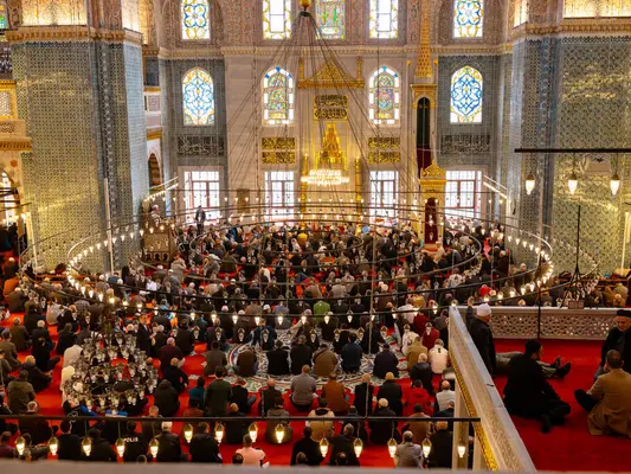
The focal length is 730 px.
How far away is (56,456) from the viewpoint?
611 cm

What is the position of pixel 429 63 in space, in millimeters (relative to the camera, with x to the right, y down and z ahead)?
(2556, -3900, 16415)

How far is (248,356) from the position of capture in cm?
880

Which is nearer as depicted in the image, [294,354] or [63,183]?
[294,354]

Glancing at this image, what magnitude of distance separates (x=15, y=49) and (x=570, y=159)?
10.3m

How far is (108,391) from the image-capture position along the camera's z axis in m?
7.53

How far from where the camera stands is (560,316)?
662 centimetres

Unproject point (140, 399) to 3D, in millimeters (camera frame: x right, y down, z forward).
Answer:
(-1853, 1722, 7751)

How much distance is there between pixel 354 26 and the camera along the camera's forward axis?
18.1m

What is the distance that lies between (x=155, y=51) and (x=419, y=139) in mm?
6758

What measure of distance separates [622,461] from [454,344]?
1.50 meters

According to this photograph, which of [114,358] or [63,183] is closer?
[114,358]

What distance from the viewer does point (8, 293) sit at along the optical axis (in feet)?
39.8

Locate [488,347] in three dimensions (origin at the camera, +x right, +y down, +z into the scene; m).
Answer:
(1.27, 0.81, 5.34)

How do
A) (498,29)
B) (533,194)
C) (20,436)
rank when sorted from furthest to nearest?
(498,29)
(533,194)
(20,436)

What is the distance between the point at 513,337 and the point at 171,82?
46.4 ft

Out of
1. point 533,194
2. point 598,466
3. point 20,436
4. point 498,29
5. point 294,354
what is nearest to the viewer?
point 598,466

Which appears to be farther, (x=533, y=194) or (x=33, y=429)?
(x=533, y=194)

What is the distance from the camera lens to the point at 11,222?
682 inches

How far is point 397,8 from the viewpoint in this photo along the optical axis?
1795 centimetres

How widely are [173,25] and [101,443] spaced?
1450cm

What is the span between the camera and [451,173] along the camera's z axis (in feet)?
61.8

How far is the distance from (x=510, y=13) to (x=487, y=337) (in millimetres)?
13141
